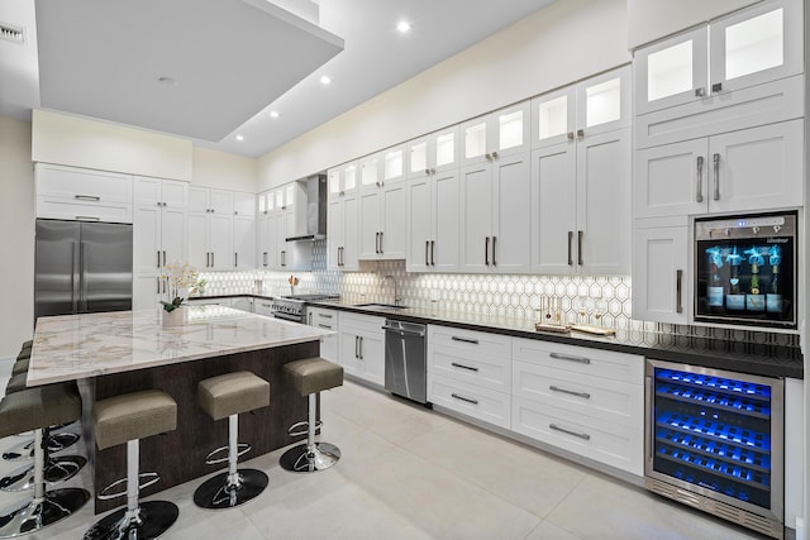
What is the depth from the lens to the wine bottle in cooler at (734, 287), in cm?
213.3
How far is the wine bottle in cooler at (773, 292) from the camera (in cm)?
201.2
